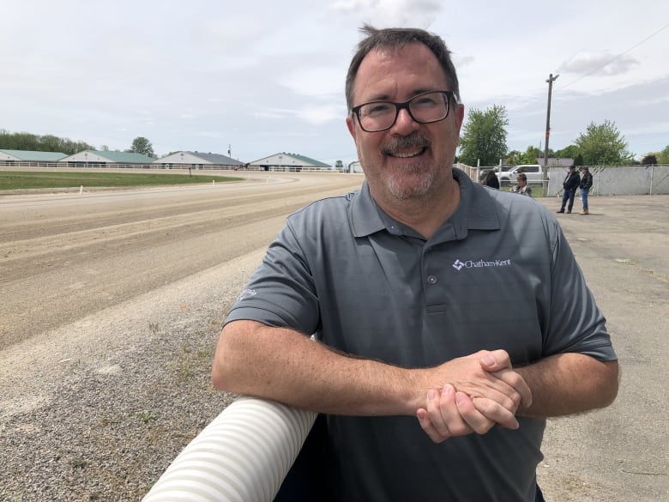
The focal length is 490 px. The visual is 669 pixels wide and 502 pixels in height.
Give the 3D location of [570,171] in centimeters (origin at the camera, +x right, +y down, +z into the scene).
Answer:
(879, -297, 1819)

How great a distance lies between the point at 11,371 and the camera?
4.56 m

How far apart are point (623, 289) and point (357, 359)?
7018 millimetres

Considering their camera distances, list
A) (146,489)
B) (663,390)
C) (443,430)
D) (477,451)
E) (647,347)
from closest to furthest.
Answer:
(443,430), (477,451), (146,489), (663,390), (647,347)

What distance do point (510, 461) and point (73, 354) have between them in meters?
4.49

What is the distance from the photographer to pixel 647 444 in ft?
11.0

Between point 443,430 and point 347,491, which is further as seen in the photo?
point 347,491

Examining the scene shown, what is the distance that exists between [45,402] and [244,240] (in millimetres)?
8963

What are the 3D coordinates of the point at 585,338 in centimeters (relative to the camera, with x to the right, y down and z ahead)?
(94, 33, 183)

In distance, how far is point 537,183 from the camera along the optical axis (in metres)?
32.8

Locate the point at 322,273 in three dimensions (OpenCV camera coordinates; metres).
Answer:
(-0.05, 0.09, 1.91)

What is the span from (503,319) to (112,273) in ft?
27.1

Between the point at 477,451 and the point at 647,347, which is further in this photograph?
the point at 647,347

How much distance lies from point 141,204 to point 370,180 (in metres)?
21.4

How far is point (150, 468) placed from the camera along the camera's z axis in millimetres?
3023

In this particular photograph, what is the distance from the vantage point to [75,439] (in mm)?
3271

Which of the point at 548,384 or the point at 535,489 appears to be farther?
the point at 535,489

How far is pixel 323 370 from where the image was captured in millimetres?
1590

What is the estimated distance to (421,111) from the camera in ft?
6.77

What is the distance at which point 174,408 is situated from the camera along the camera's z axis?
3.76m

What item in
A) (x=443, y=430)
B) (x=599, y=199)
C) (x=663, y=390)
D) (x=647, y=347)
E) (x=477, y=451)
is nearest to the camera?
(x=443, y=430)

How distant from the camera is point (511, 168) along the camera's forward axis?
4194cm

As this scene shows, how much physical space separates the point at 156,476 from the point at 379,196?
7.31 feet
